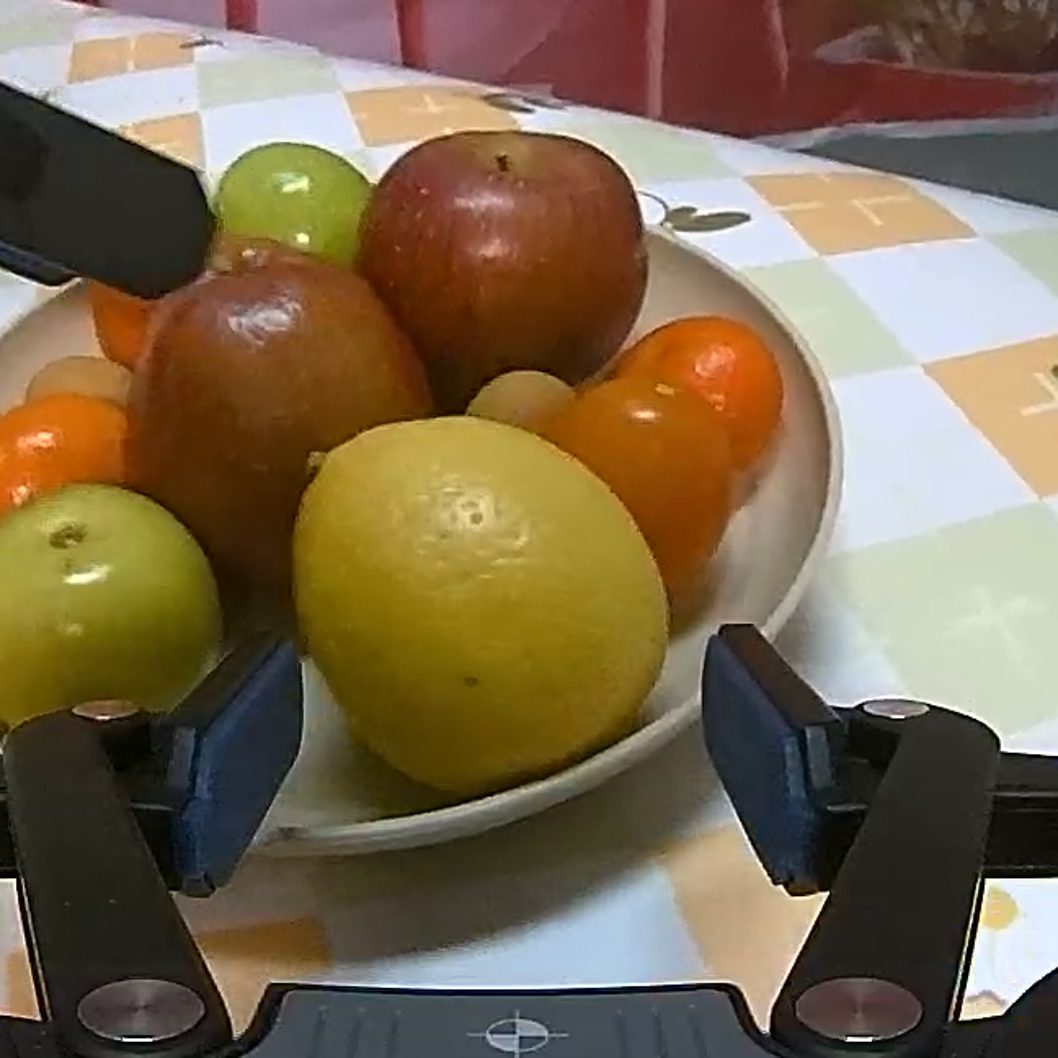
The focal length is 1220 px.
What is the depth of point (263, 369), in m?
0.21
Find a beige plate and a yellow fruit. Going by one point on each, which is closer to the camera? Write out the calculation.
Beige plate: pixel (335, 784), depth: about 19.5 cm
Yellow fruit: pixel (480, 608), depth: about 16.6 cm
Comparison: 16.6 < 19.5
Closer to the camera: yellow fruit
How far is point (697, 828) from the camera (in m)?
0.19
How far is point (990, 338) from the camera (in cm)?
29.9
